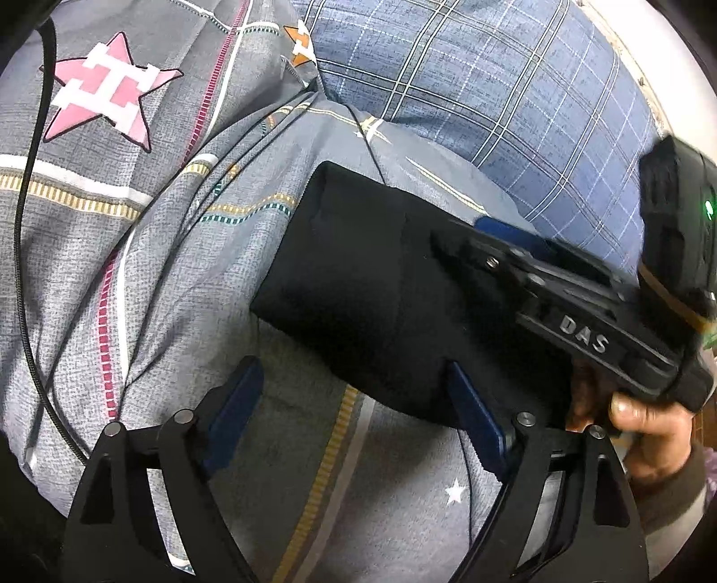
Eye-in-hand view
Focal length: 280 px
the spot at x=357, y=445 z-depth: 12.1 centimeters
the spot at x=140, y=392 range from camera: 9.0 centimeters
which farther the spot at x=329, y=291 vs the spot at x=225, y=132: the spot at x=225, y=132
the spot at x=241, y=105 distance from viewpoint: 16.4 centimeters
